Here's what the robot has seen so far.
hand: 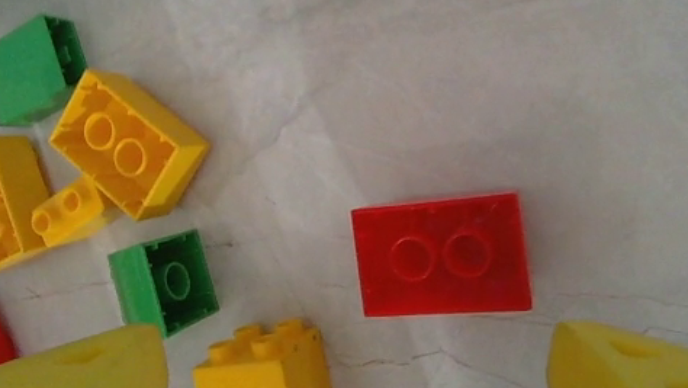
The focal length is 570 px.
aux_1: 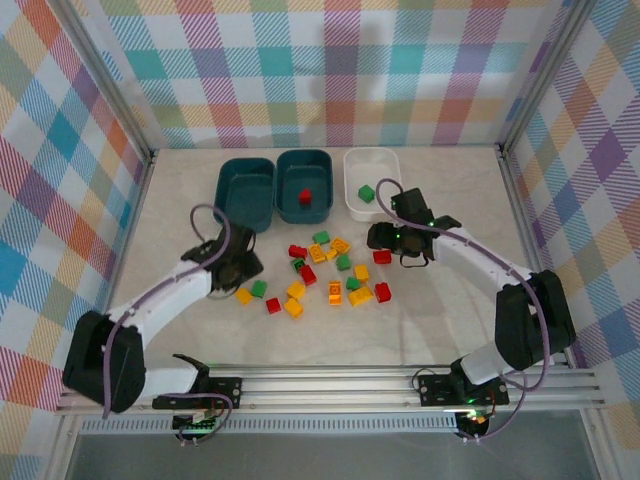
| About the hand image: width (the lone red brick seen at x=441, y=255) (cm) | 3.2 |
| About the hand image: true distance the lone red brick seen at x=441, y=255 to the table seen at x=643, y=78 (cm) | 7.7 |
